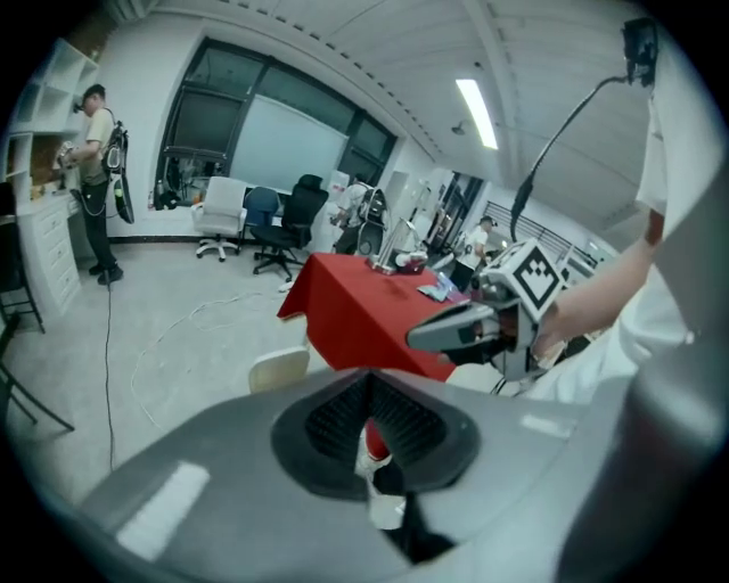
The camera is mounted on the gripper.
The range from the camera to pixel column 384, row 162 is 3.12 metres.
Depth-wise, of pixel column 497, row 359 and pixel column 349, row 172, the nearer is pixel column 497, row 359.
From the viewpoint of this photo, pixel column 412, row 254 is 0.64 metres away.
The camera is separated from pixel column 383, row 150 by 3.02 metres.
